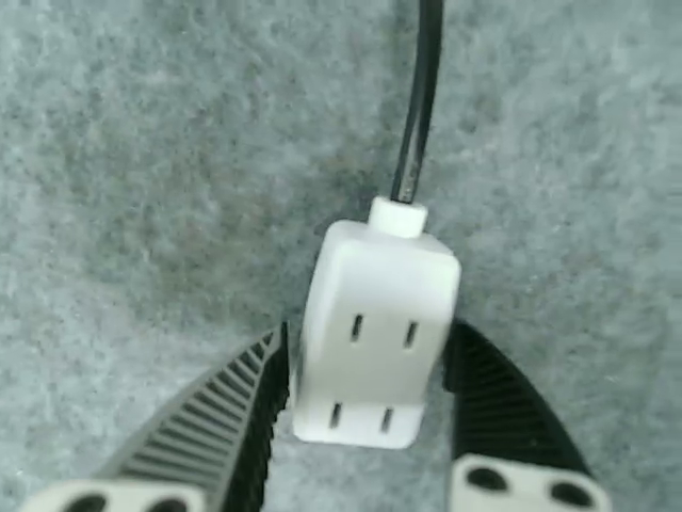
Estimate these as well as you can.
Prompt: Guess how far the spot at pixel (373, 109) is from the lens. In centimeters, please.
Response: Maybe 12.7 cm.

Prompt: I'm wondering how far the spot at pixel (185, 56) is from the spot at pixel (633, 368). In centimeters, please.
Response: ~15.9 cm

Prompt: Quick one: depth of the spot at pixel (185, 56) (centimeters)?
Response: It's 12.3 cm away.

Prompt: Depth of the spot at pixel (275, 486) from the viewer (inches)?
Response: Close to 6.3 in.

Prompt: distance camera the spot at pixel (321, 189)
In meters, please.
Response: About 0.134 m from the camera.

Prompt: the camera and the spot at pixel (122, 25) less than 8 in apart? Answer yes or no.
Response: yes

